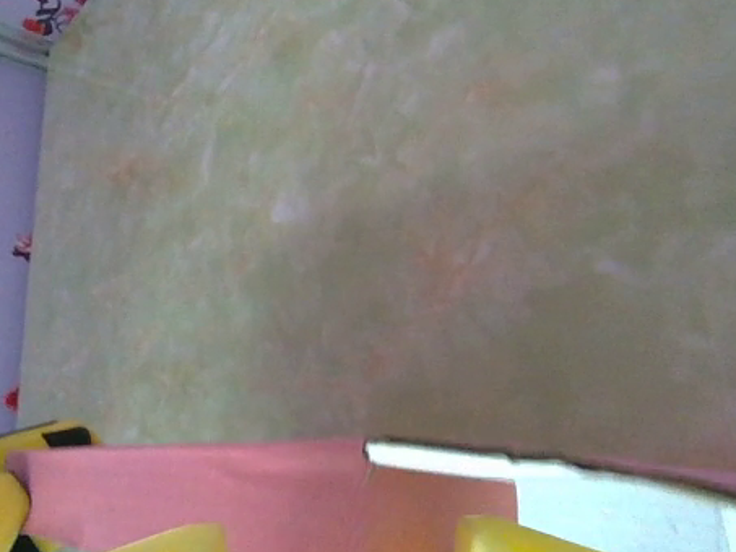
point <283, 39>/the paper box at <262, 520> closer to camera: The paper box at <262, 520>.
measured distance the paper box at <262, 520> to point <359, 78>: 23.8 cm.
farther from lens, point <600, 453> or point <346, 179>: Point <346, 179>.
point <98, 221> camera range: 53.9 cm.
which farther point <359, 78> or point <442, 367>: Point <359, 78>.
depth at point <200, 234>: 39.9 cm.
